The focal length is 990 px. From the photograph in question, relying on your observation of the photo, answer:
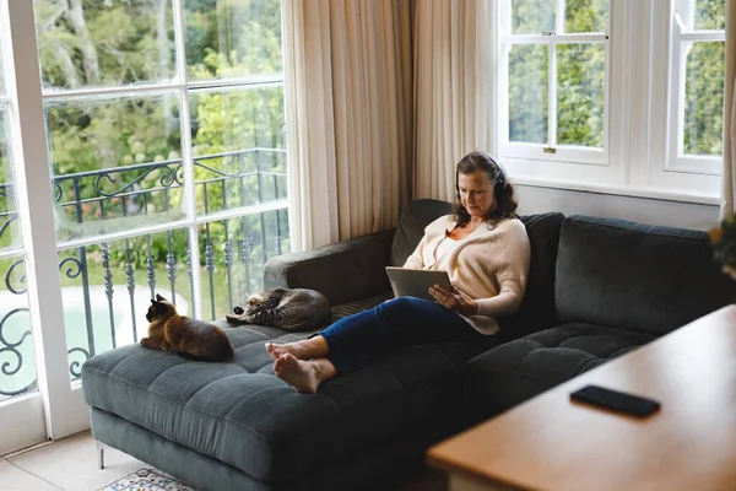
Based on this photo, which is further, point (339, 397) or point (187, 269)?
point (187, 269)

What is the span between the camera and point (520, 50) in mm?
4504

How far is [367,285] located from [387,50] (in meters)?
1.16

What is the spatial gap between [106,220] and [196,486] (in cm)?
131

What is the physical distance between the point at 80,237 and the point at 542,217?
187 centimetres

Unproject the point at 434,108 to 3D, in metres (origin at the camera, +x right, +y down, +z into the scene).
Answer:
(0.32, -0.65, 4.71)

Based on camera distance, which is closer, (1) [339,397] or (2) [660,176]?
(1) [339,397]

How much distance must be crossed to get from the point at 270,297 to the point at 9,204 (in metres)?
1.06

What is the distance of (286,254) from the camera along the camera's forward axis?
425cm

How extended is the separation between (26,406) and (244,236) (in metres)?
1.21

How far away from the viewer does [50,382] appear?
3.92m

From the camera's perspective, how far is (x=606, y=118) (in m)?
4.19

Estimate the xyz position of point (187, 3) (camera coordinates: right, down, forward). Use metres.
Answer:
(-0.76, -1.02, 4.14)

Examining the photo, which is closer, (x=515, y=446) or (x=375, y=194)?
(x=515, y=446)

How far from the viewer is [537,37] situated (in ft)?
14.4

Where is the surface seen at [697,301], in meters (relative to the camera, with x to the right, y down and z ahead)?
(1.16, 0.20, 3.47)

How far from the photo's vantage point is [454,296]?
141 inches

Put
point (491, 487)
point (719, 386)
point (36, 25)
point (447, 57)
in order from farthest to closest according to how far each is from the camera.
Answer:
1. point (447, 57)
2. point (36, 25)
3. point (719, 386)
4. point (491, 487)

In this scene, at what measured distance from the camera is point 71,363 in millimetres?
4051

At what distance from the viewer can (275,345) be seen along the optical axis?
333 centimetres

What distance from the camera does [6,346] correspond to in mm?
3859

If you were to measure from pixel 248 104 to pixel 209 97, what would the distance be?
0.71 ft

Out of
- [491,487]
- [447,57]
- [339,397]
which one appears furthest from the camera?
[447,57]
